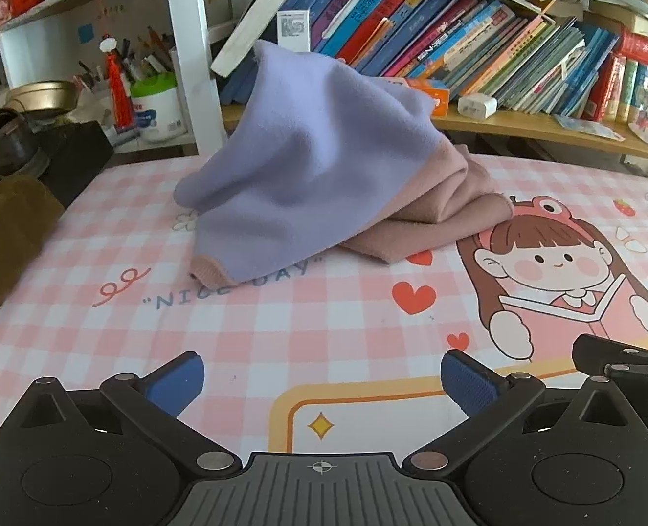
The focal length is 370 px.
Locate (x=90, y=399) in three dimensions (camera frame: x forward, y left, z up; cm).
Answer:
(7.5, 6.0, -3.5)

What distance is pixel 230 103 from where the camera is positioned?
0.504 metres

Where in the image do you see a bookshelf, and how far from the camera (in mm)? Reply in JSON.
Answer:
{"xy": [469, 41], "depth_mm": 427}

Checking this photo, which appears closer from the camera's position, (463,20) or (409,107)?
(409,107)

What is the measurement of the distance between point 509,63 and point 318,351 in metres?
0.498

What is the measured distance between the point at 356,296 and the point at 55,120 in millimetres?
578

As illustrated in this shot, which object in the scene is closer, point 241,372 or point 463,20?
point 241,372

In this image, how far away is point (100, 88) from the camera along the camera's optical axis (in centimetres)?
55.0

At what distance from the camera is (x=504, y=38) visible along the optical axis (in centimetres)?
41.7

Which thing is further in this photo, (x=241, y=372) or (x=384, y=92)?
(x=384, y=92)

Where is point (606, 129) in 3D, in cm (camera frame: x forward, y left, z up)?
(44.0, -46.4, 22.2)

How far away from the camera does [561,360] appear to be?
216 mm

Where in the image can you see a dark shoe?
(5,144)

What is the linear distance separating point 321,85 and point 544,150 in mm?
528

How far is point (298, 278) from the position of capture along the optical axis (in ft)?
0.947

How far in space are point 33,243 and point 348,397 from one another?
36.8 cm

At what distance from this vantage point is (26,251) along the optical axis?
0.993ft

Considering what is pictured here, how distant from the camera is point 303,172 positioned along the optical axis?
30.0cm

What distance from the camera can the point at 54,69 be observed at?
519mm
